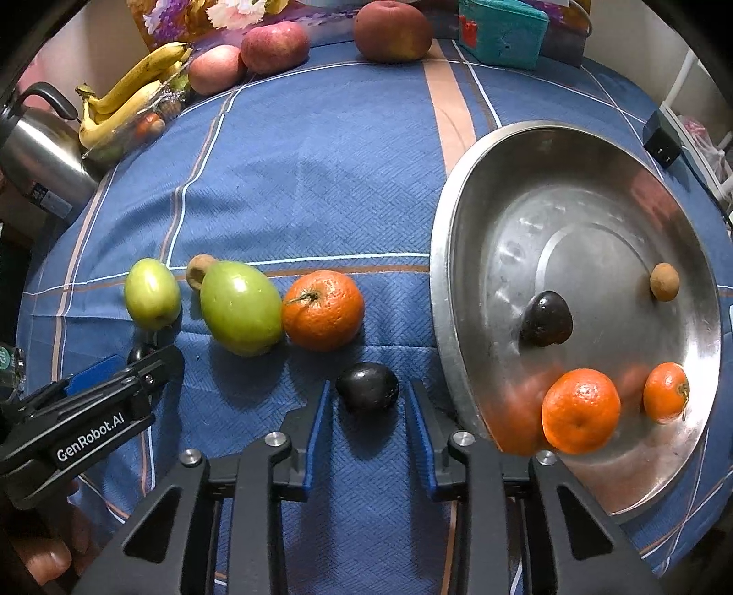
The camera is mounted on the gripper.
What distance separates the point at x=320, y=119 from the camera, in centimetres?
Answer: 16.9 centimeters.
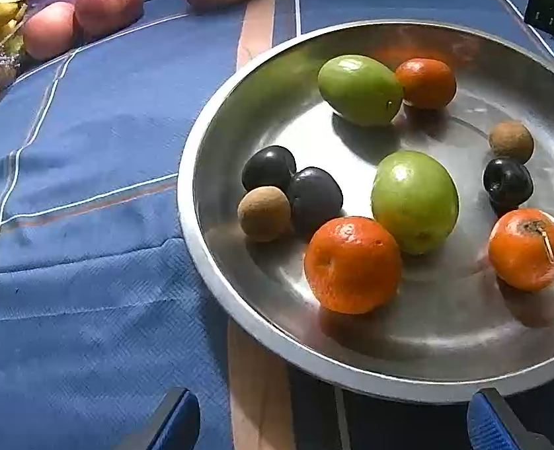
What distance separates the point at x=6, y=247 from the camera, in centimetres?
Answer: 23.7 centimeters.
